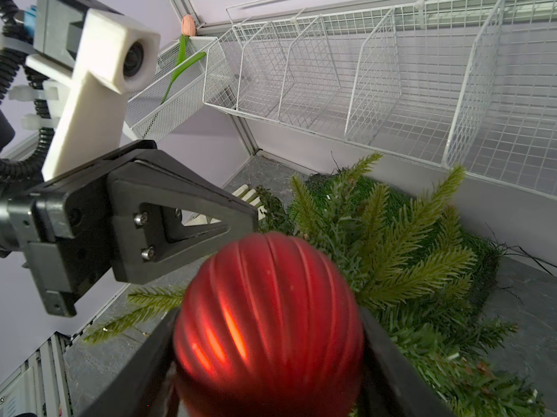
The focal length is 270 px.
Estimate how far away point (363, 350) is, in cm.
7.3
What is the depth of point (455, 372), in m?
0.152
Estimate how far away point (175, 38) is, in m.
0.692
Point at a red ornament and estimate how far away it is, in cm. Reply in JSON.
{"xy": [268, 336], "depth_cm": 6.4}
